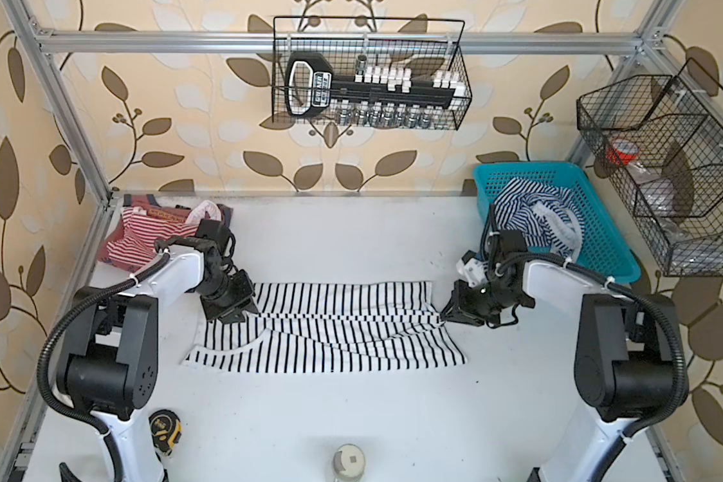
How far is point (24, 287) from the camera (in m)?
0.934
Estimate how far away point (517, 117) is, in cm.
109.3
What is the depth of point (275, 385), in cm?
91.9
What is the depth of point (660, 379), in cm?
50.8
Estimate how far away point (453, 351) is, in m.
0.930
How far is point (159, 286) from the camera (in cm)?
58.7
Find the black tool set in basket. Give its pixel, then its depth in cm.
(373, 94), 85.0 cm
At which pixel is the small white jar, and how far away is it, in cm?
(348, 459), 72.2 cm
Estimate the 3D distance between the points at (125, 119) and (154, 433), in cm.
69.0
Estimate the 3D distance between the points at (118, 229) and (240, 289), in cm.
42.3
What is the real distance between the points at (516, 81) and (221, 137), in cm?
66.5
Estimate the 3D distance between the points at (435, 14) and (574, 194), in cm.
56.2
